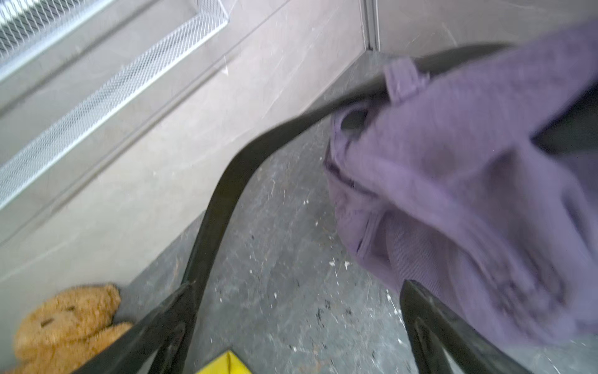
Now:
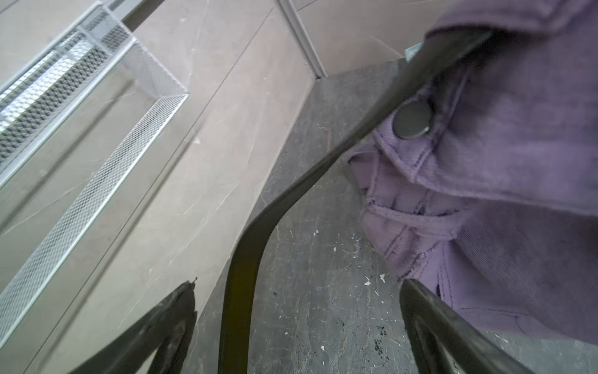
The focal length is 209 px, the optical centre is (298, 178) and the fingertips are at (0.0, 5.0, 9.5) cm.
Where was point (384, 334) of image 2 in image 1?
[328, 308]
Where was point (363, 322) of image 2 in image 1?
[315, 291]
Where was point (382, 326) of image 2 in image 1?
[329, 301]
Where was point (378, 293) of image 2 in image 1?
[337, 275]
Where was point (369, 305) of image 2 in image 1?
[326, 281]
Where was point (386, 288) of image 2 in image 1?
[345, 274]
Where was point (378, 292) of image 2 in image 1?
[338, 274]
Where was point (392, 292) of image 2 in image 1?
[349, 280]
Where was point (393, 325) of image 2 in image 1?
[338, 305]
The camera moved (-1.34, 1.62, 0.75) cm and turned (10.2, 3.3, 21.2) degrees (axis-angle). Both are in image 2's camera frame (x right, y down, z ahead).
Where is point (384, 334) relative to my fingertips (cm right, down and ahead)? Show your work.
In image 1: (328, 308)
Lens distortion: small
Without the rotation = (328, 308) rotated by (-10.2, -3.3, -21.2) degrees = (377, 342)
Parallax in y = 342 - 334 = 8 px, too small to triangulate
Depth ≈ 28.4 cm
Right of the camera ≈ 11.7 cm
Down from the camera ≈ 19.8 cm
From the fingertips = (right, down, depth) - fingertips = (11.7, 19.8, 28.4) - (0.0, 5.0, 9.5) = (11.7, 14.8, 18.9) cm
Is that point where the fingertips would close? no
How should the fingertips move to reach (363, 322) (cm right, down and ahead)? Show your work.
In image 1: (315, 291)
Lens distortion: small
Without the rotation = (315, 291) rotated by (-10.2, -3.3, -21.2) degrees = (356, 329)
Parallax in x = 356 - 363 = -7 px, too small to triangulate
Depth ≈ 30.3 cm
Right of the camera ≈ 9.4 cm
Down from the camera ≈ 19.6 cm
From the fingertips = (right, down, depth) - fingertips = (9.4, 19.6, 30.3) - (0.0, 5.0, 9.5) = (9.4, 14.6, 20.8) cm
Is that point where the fingertips would close? no
